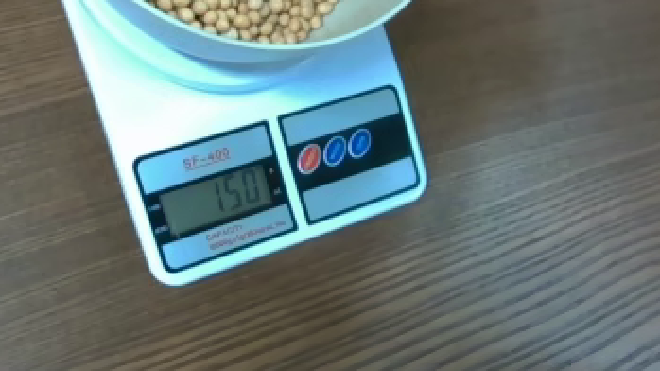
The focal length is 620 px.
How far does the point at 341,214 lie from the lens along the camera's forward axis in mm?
313

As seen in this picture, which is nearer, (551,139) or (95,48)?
(95,48)

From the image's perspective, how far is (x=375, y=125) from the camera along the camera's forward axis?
0.321 m

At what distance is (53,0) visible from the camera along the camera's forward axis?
0.945 ft

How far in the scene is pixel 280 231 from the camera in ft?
0.982

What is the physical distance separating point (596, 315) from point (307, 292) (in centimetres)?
18.4

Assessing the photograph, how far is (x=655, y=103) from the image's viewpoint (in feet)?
1.379

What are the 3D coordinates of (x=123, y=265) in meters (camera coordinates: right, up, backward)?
(-0.098, -0.038, -0.283)

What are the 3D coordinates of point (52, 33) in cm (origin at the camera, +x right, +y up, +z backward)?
(-13.4, 7.3, -28.5)

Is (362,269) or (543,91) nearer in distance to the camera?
(362,269)

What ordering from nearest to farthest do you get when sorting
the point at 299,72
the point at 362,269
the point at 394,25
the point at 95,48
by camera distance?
the point at 95,48, the point at 299,72, the point at 362,269, the point at 394,25

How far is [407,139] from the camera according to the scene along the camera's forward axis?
1.077 ft

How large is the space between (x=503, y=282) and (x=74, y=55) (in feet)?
0.857

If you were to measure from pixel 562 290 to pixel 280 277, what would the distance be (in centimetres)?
17.4

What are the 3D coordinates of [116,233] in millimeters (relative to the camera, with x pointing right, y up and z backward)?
(-102, -23, -284)

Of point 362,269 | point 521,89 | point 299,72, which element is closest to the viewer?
point 299,72

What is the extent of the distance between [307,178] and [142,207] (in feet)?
0.267

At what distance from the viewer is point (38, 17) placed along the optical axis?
284mm

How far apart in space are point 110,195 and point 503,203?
0.220m

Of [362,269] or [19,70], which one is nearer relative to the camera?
[19,70]

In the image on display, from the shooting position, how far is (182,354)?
0.943 ft

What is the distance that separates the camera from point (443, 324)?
34.1 cm

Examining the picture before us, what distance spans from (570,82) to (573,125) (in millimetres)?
27
